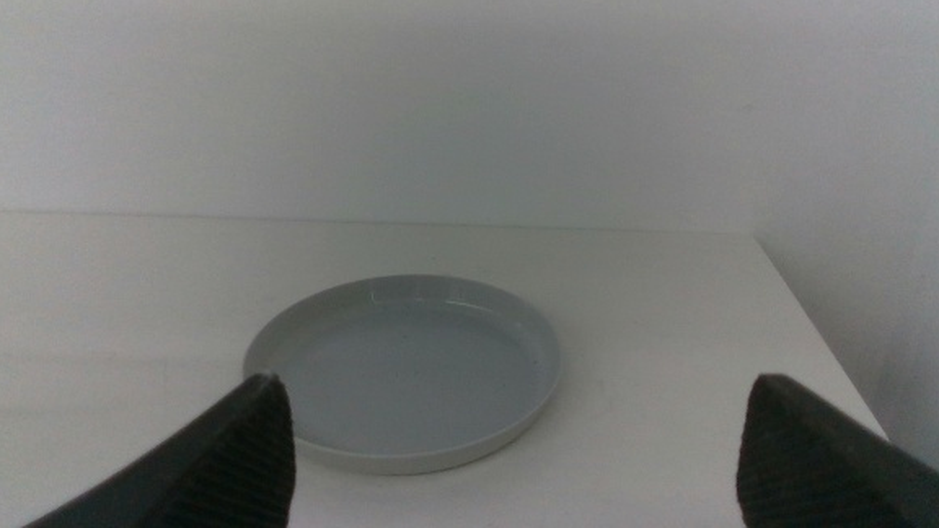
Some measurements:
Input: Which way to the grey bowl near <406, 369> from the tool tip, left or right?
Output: For the grey bowl near <406, 369>, it's left.
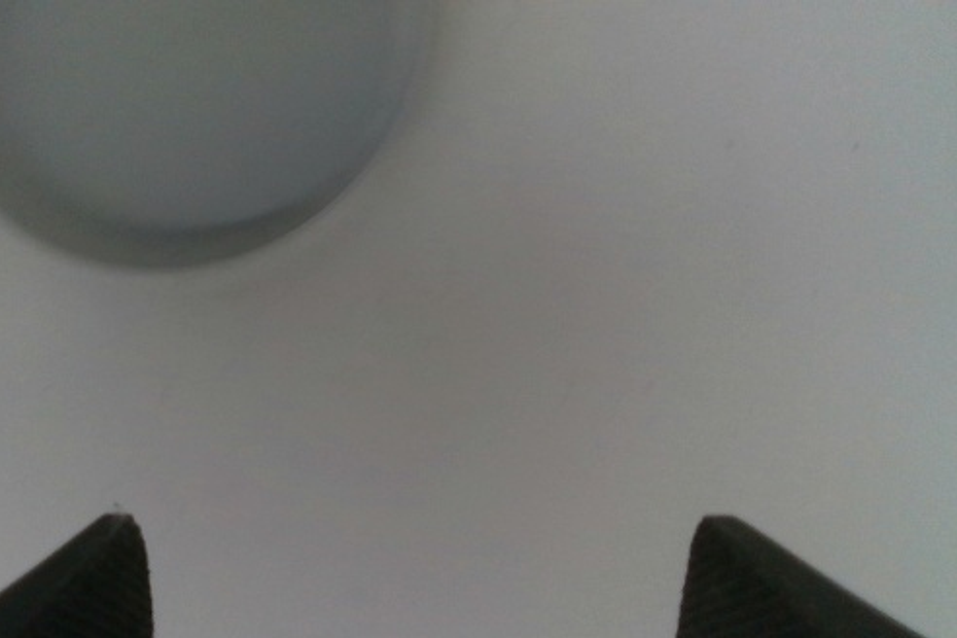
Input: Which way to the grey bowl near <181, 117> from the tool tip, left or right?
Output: For the grey bowl near <181, 117>, it's left.
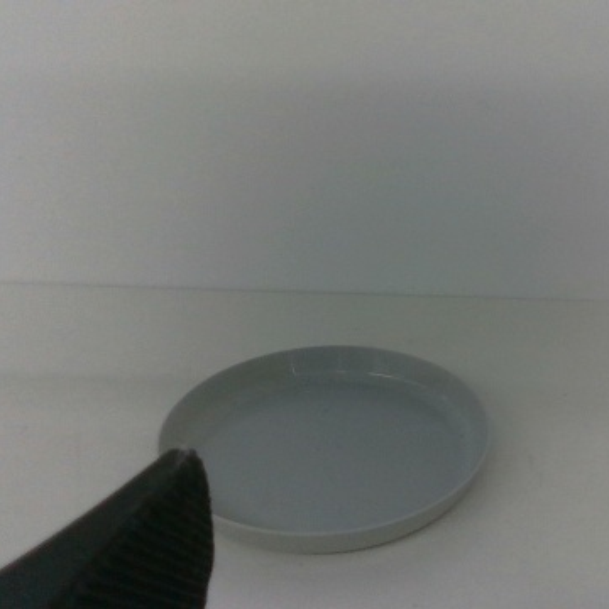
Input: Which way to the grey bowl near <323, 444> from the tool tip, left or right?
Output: For the grey bowl near <323, 444>, it's left.
